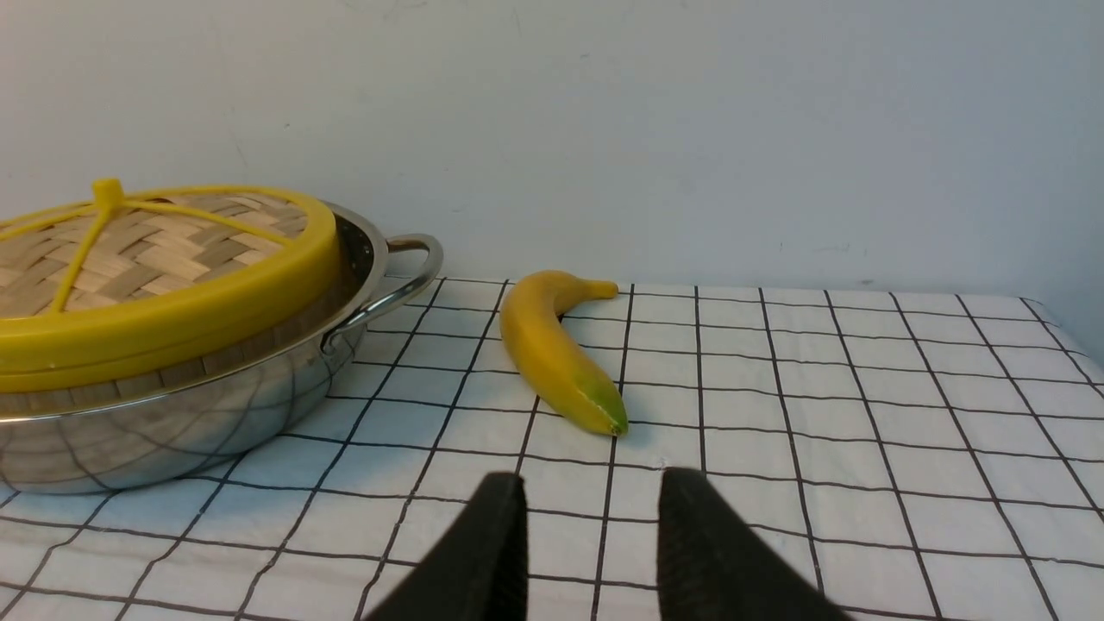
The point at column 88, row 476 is 26 mm above the tabletop.
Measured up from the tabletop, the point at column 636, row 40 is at 175 mm.
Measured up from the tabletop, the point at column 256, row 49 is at 165 mm.
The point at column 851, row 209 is 62 mm above the tabletop.
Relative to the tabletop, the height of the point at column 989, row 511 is 0 mm.
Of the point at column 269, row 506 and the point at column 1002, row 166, the point at column 269, row 506 is lower.
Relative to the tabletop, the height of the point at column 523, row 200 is 62 mm.
